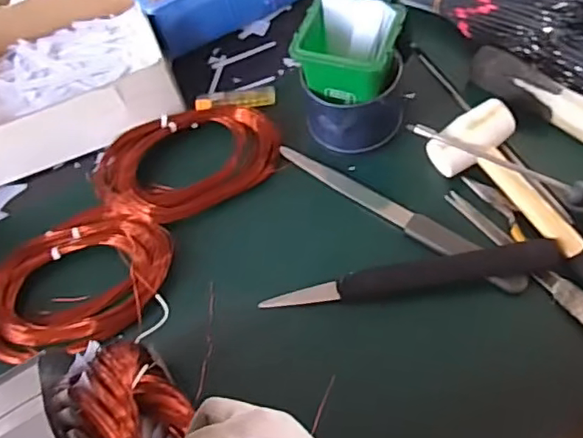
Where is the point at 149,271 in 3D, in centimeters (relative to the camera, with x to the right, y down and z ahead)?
(-13.1, 5.1, 54.8)

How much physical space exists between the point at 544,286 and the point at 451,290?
8.1 centimetres

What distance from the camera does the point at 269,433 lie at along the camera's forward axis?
33.1cm

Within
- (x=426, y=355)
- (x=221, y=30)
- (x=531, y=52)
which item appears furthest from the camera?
(x=221, y=30)

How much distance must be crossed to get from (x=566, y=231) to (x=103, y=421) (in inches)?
15.94

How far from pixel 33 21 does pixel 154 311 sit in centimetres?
41.5

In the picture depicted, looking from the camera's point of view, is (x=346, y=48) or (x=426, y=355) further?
(x=346, y=48)

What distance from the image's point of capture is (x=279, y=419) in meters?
0.35

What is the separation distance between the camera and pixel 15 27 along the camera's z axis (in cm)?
72.7

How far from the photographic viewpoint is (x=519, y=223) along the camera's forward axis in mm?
517

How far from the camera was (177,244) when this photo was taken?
574 millimetres

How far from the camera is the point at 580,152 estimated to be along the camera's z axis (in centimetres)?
56.0

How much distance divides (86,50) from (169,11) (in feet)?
0.38

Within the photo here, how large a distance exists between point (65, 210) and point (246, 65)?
0.27 m

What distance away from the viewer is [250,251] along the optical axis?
0.56 meters

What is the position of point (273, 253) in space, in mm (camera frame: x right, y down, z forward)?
(-16, 35, 560)

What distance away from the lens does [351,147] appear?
59.9 cm

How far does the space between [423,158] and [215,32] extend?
0.30 meters

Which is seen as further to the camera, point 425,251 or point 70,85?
point 70,85

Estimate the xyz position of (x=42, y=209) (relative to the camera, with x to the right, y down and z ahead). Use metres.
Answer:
(-0.265, -0.008, 0.648)

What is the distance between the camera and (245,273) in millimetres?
551

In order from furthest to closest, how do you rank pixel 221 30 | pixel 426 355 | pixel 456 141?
1. pixel 221 30
2. pixel 456 141
3. pixel 426 355

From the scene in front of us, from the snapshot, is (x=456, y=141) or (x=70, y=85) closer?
(x=456, y=141)
